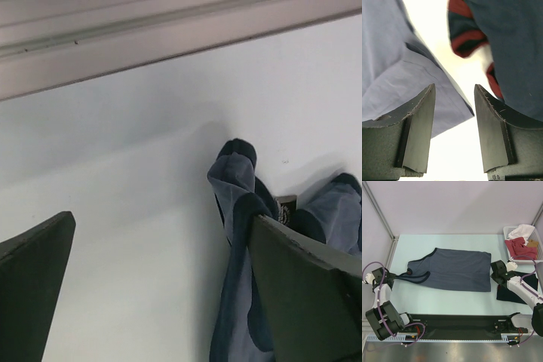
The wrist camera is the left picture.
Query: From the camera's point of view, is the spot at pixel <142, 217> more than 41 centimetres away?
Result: No
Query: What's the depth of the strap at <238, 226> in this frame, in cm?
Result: The strap at <238, 226> sits about 15 centimetres away.
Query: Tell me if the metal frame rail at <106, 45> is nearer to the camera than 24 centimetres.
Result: Yes
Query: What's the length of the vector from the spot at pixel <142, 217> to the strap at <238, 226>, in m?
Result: Roughly 0.08 metres.
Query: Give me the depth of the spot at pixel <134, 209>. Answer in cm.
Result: 21 centimetres or so.
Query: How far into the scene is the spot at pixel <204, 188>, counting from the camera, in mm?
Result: Close to 231 millimetres.
